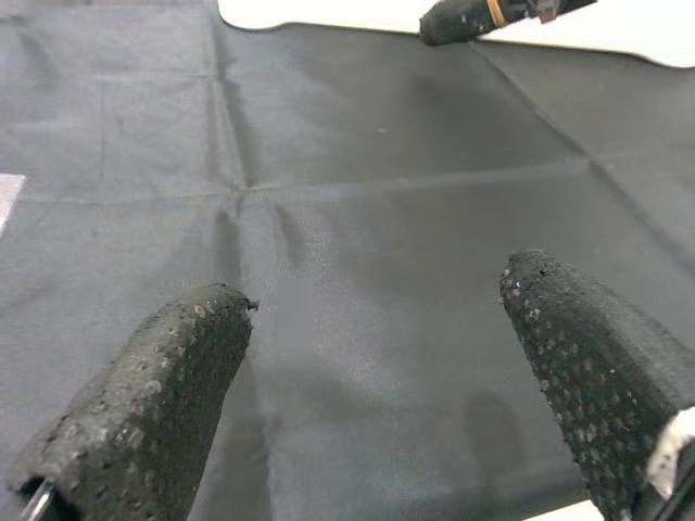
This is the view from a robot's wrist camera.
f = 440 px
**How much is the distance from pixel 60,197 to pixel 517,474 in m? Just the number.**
0.239

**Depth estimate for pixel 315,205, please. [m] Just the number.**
0.227

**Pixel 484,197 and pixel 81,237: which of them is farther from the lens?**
pixel 484,197

